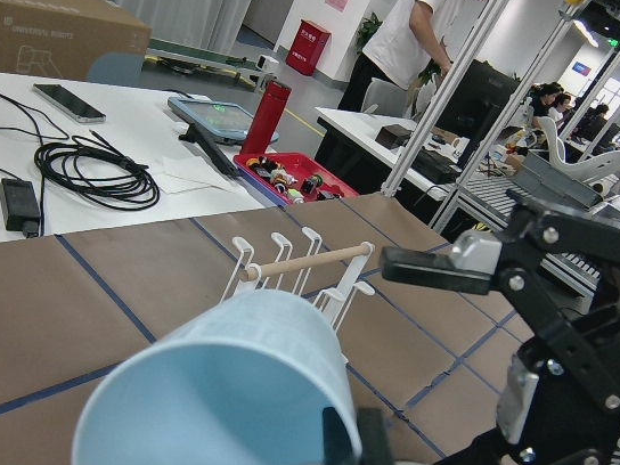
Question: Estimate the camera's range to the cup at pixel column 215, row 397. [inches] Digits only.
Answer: 8.0

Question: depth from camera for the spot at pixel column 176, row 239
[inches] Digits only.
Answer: 33.5

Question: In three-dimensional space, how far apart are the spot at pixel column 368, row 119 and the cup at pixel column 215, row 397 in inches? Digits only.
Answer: 95.5

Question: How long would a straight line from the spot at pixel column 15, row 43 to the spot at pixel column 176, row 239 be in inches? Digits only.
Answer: 90.8

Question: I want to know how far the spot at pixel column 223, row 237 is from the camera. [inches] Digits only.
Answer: 36.2

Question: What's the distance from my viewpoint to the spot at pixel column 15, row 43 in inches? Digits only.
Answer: 102.0

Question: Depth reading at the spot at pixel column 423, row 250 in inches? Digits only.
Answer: 49.9

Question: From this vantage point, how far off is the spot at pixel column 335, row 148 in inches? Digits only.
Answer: 90.1

